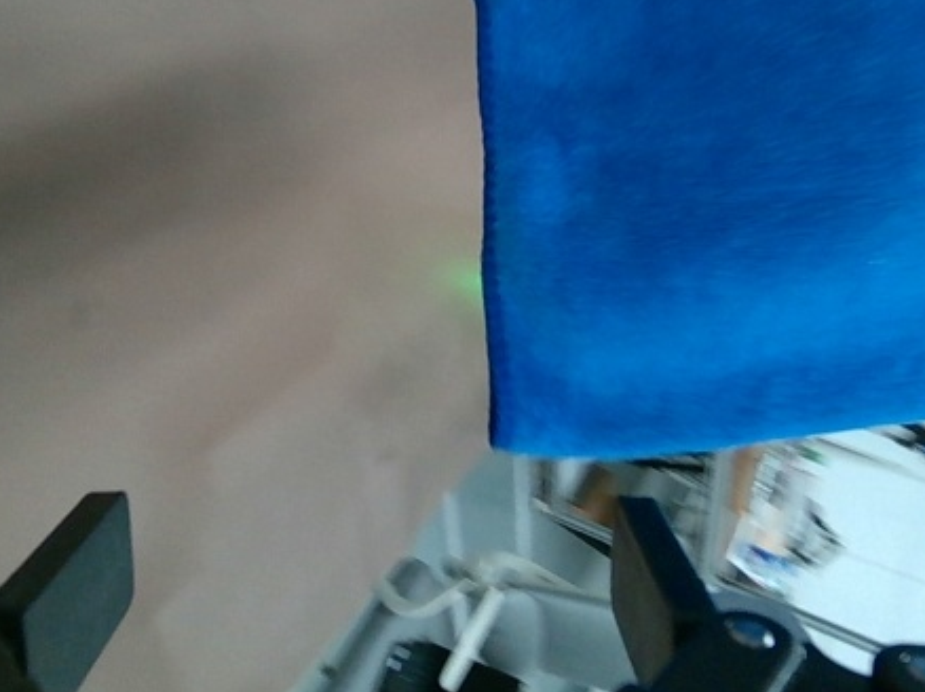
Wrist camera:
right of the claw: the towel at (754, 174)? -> yes
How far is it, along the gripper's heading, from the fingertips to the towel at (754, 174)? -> 3.7 cm along the approach axis.
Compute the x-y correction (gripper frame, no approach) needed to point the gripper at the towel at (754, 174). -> The gripper should go 9.0 cm to the right and 7.4 cm up.
